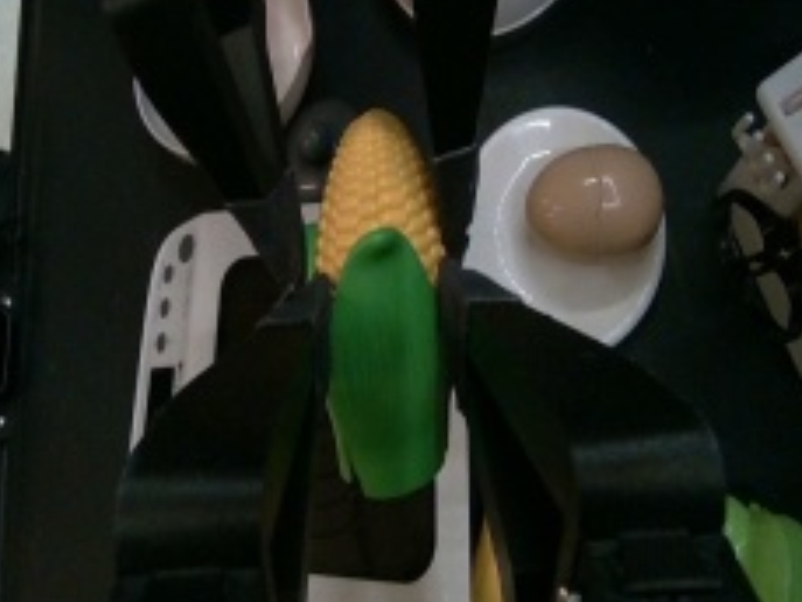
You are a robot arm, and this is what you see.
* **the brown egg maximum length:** 5.5 cm
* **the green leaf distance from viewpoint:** 13.5 cm
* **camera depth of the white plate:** 25.4 cm
